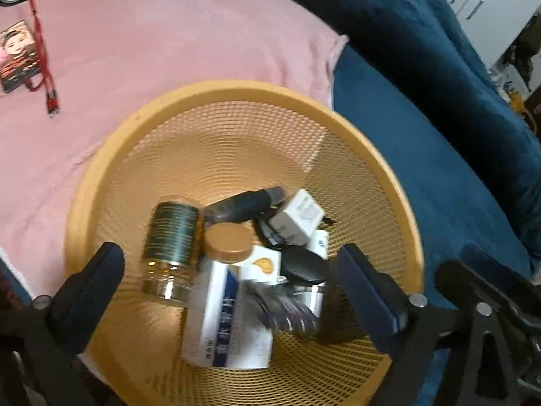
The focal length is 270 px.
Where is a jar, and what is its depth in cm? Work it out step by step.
Position in the image: (172, 243)
Edges: (144, 245), (197, 255)
Apparent size = √((197 - 144)² + (255 - 245)²) = 54 px
Actual size ≈ 4.0 cm
Distance = focal length · actual size / apparent size = 270 · 4.0 / 54 = 20.0 cm
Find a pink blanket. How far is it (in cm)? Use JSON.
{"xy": [124, 44], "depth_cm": 33.5}
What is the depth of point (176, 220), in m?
0.198
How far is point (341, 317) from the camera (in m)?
0.201
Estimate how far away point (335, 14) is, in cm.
59.9
